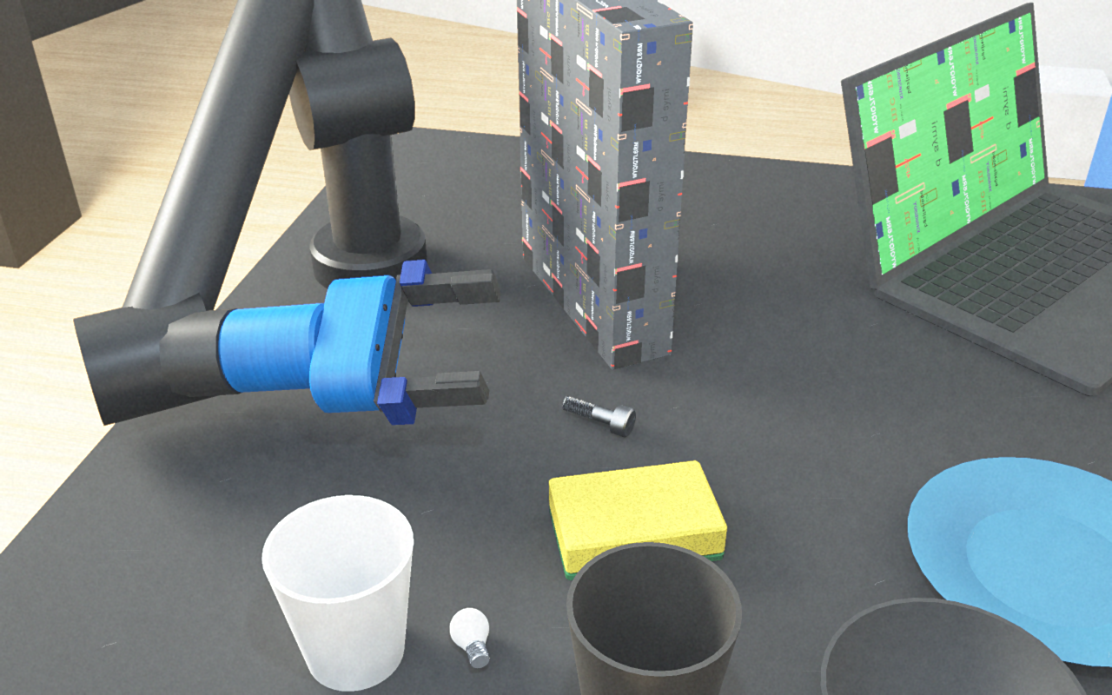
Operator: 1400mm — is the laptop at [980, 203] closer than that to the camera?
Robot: yes
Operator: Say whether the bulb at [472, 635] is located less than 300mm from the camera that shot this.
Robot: no
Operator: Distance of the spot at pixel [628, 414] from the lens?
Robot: 820mm
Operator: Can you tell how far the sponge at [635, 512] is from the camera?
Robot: 722mm
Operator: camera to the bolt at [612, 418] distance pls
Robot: 822mm
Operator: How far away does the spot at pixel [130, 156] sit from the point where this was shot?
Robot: 3026mm
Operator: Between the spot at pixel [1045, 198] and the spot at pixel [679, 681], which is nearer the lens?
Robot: the spot at pixel [679, 681]
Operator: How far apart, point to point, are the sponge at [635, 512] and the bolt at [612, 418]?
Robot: 115mm
